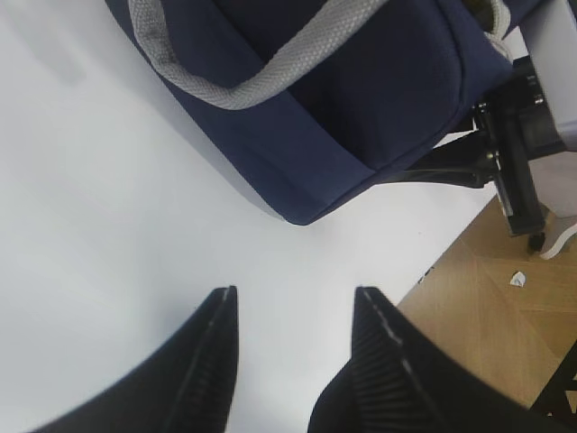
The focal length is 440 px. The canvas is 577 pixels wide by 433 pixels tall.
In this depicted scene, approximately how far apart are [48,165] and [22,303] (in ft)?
0.31

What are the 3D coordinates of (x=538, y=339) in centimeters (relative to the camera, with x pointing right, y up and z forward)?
(85.3, -47.0, 152.7)

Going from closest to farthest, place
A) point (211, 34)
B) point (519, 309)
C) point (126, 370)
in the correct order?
point (211, 34) → point (126, 370) → point (519, 309)

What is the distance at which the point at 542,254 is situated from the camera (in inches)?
63.05

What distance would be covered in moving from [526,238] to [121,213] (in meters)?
1.61

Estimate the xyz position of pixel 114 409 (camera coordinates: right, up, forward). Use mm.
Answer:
(-25, -30, 65)

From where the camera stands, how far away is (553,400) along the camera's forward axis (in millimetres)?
537

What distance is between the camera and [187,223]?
1.086 ft

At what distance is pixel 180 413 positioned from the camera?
0.211ft

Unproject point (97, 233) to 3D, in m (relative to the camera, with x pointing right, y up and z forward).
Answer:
(-0.133, -0.022, 0.311)

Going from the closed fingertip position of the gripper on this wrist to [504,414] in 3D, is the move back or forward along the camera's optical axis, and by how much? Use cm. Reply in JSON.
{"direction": "back", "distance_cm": 5.5}

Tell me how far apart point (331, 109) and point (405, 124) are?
4.2cm

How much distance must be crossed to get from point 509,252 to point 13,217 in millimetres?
1595

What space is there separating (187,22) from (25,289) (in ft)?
0.65

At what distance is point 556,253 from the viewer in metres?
1.58

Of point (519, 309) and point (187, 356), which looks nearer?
point (187, 356)

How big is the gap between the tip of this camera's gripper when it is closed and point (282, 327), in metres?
0.23

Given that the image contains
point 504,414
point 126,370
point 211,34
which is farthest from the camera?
point 126,370

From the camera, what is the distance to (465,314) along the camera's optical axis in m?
1.44

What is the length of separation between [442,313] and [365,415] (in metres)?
1.42

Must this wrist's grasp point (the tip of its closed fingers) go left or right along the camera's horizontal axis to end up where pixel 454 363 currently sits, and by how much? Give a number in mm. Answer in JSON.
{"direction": "right", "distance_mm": 28}

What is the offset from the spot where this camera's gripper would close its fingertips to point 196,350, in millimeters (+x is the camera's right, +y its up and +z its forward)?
(-20, 7, -36)

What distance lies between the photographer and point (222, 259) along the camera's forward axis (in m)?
0.33

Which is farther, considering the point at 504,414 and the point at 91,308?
the point at 91,308

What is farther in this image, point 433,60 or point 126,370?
point 126,370

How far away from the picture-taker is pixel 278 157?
287 mm

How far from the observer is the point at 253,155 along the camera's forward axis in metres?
0.31
